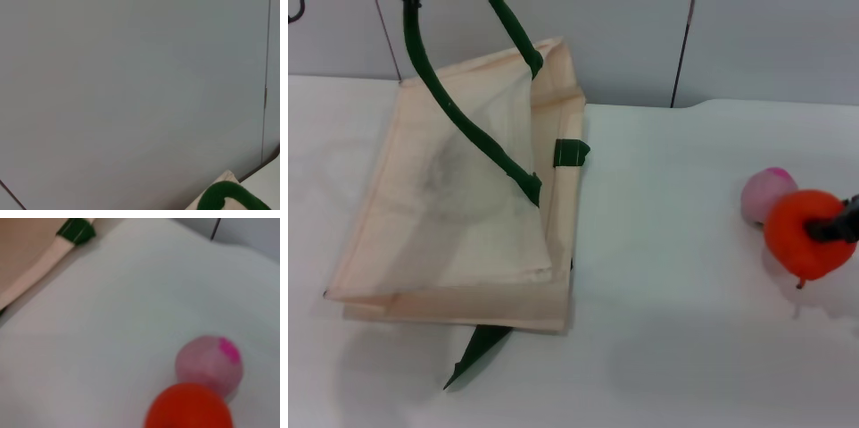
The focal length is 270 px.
Which is nearer to the camera, would you say: the surface at (67, 42) or the plain grey wall at (131, 87)? Use a full sentence.
Between the surface at (67, 42) and the plain grey wall at (131, 87), the one closer to the camera is the surface at (67, 42).

distance camera the surface at (97, 134)
Give it in mm. Use a full sentence.
The distance between the camera and the surface at (97, 134) comes out to 320 mm.

Is the surface at (27, 184) farther from the camera than the surface at (175, 115), or is it the other way around? Use a full sentence.
Of the surface at (27, 184) and the surface at (175, 115), the camera is farther from the surface at (175, 115).

For this image, determine the depth of the surface at (79, 41). Give it in mm. Use a full sentence.
Measured from the camera, the surface at (79, 41) is 264 mm away.

Can you tell if the surface at (150, 173) is more than 200 mm away from the camera? True or false?
true

How far away does the surface at (26, 31) sit from the point where this was shot, in mm? Use a full sentence.
The surface at (26, 31) sits 236 mm from the camera.

